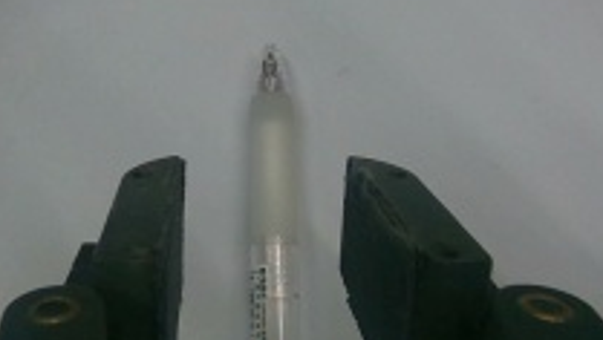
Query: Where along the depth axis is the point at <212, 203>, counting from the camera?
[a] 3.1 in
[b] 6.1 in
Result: [b]
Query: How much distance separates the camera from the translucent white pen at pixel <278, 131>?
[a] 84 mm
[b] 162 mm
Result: [b]
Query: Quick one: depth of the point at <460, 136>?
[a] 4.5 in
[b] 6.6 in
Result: [b]
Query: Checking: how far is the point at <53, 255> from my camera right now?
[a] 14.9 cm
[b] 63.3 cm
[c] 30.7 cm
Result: [a]
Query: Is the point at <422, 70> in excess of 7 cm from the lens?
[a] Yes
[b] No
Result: [a]
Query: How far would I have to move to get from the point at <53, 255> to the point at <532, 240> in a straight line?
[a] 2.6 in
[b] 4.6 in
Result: [b]
